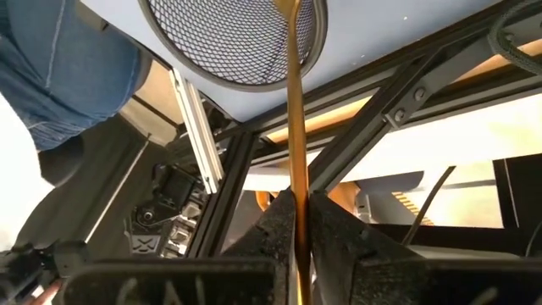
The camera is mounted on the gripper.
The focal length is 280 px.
I want to know how far the spot at pixel (336,140) is from the camera. I need it in cm. No need to be exact. Return JSON.
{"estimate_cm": 21}
Give the depth of the spot at pixel (51,73) relative to the camera. I need it in cm. No need to be exact. Return JSON.
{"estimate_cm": 48}
how far behind the spot at pixel (515,127), depth-wise, is the spot at pixel (152,50) in cm? No need to be exact. Return JSON.
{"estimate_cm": 7}
How far off is the spot at pixel (84,30) from whoever took this picture in cm? No need to be exact. Return JSON.
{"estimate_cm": 43}
How far off is the spot at pixel (515,127) from the spot at pixel (138,122) in cm? No need to be exact. Return JSON.
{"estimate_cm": 235}
What distance is the spot at pixel (138,122) from the camera at in cm? No need to be exact. Return JSON.
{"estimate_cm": 218}
what depth is the spot at pixel (387,50) at
I need it in cm. No need to be exact. Return JSON.
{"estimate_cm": 21}
